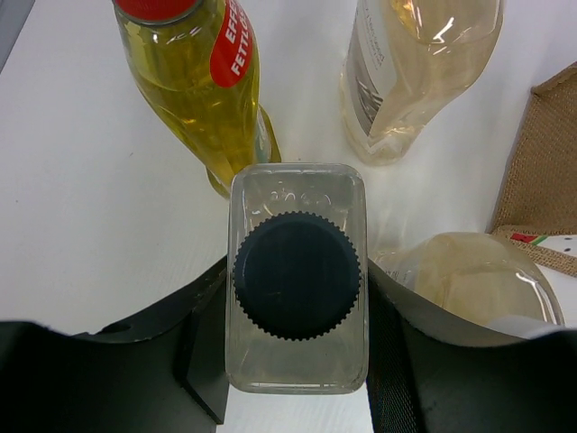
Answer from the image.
> What's the camera's distance to the dark cap at pixel <297, 268> (centimetres)?
9.8 cm
> Give your best guess for how wide the dark cap at pixel <297, 268> is. Give it in centimetres.
3.5 cm
